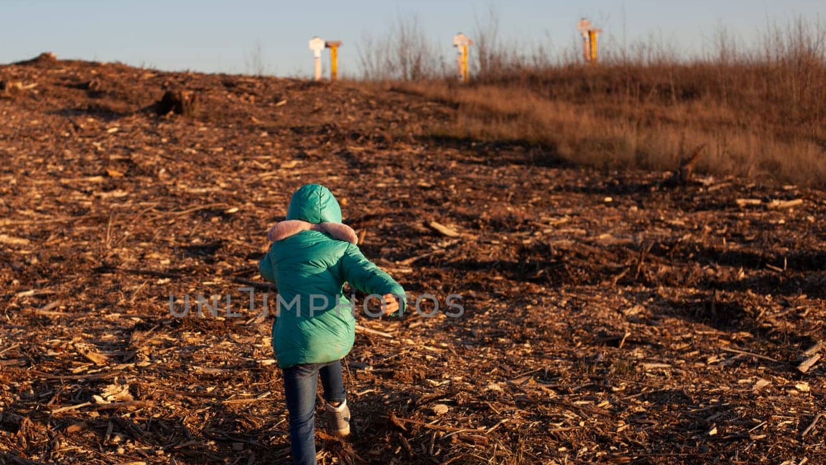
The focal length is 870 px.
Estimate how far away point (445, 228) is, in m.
8.52
